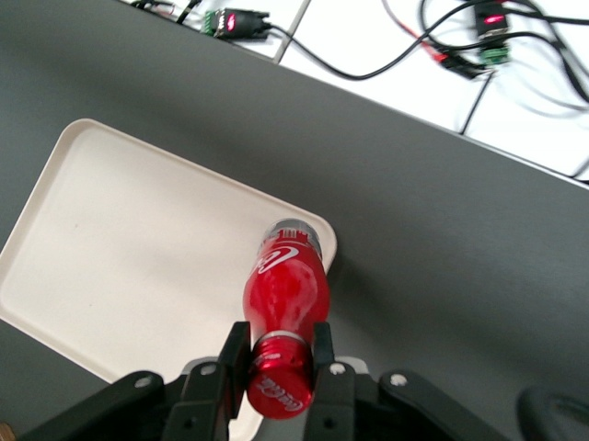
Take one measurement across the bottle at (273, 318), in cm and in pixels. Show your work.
Real size ~ 3.8 cm
Endpoints: (246, 318), (325, 318)
Apparent size = 325 - 246 = 79 px
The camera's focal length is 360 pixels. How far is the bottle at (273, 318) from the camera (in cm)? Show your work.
Distance = focal length * real size / apparent size = 360 * 3.8 / 79 = 17.3 cm
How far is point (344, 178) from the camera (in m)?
0.404
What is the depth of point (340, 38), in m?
0.438
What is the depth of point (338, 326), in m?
0.383
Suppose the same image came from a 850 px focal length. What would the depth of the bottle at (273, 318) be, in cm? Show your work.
Distance = focal length * real size / apparent size = 850 * 3.8 / 79 = 40.9 cm
